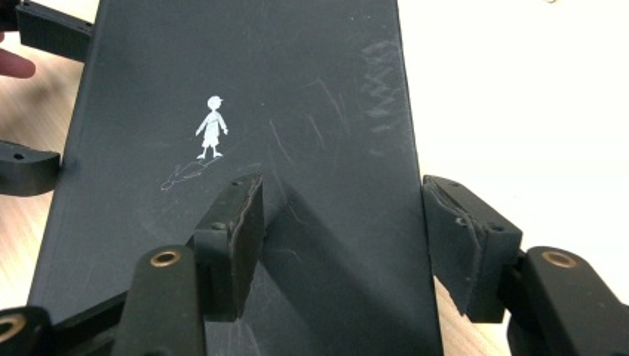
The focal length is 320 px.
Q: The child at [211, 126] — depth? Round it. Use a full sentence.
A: The z-distance from the camera to the child at [211, 126] is 11 centimeters.
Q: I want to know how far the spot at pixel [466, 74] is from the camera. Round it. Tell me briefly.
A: The depth of the spot at pixel [466, 74] is 15 centimeters.
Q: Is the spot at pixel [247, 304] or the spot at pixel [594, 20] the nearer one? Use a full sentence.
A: From the camera's viewpoint, the closer of the spot at pixel [247, 304] and the spot at pixel [594, 20] is the spot at pixel [247, 304].
